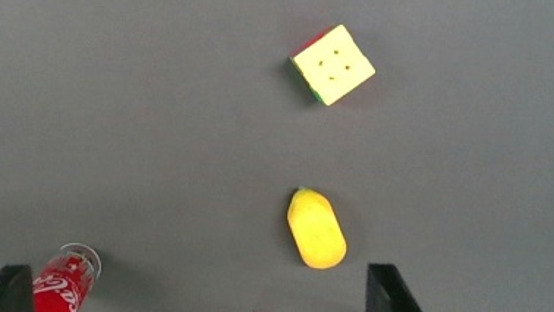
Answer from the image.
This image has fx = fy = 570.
Q: What translation, sideways and vertical only, points the jaws at the bottle at (56, 303)? I need it in inches.
A: Move 5.7 in left and 7.3 in down.
Q: In the approach direction, what's the distance between the fingertips and the bottle at (56, 303)? I need it in inches.
A: About 12.5 in.
